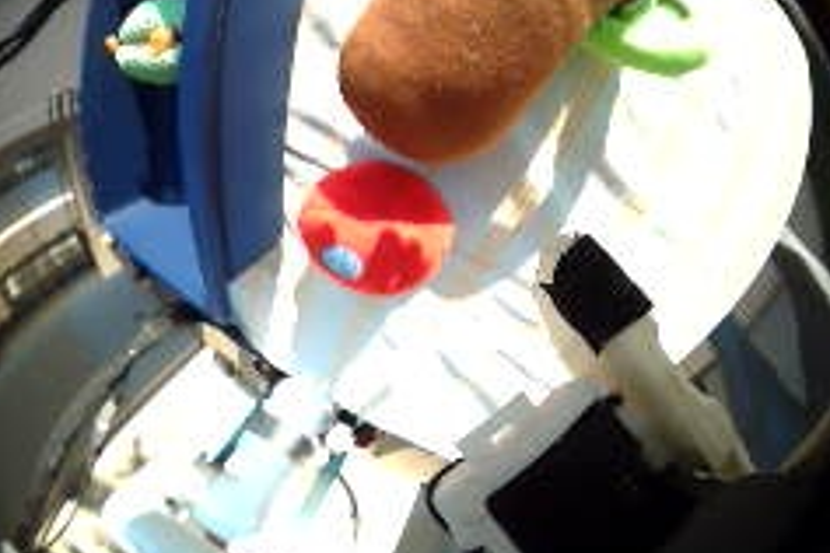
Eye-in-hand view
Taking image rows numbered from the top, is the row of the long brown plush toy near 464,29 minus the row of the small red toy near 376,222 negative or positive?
Negative.
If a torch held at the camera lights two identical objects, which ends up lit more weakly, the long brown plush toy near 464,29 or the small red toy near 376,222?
The small red toy.
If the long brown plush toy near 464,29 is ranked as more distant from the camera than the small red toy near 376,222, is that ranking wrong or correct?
Wrong.
